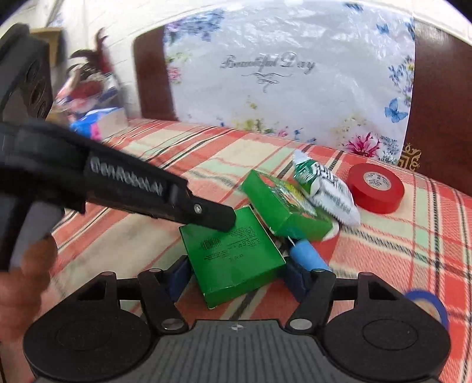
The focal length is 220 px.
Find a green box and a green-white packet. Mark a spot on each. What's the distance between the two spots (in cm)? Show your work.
Green box: at (232, 264), depth ≈ 12.3 cm
Green-white packet: at (321, 188), depth ≈ 16.6 cm
Difference in the image plane ≈ 8.5 cm
Depth difference = 16.6 − 12.3 = 4.3 cm
Total distance = √(difference in the image plane² + depth difference²) = √(8.5² + 4.3²) = 9.5 cm
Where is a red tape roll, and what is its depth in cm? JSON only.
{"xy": [377, 190], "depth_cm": 19.9}
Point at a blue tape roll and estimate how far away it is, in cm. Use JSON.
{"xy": [416, 295], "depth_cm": 10.9}
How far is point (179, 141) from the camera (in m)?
0.357
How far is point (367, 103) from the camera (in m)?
0.253
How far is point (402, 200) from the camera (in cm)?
20.4
